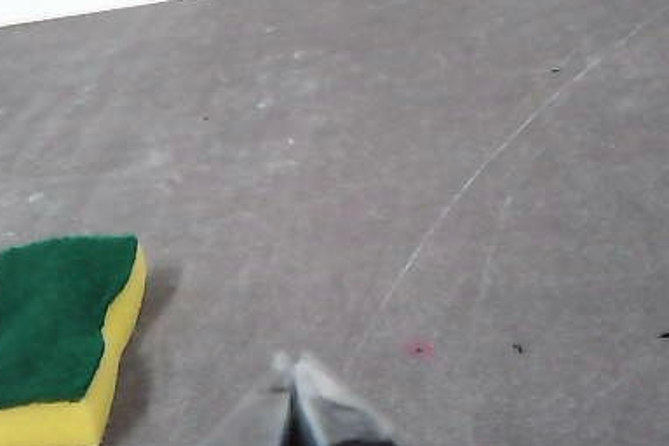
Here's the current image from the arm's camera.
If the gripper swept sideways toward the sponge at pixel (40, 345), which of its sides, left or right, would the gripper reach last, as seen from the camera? Left.
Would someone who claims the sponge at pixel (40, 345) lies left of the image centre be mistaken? No.
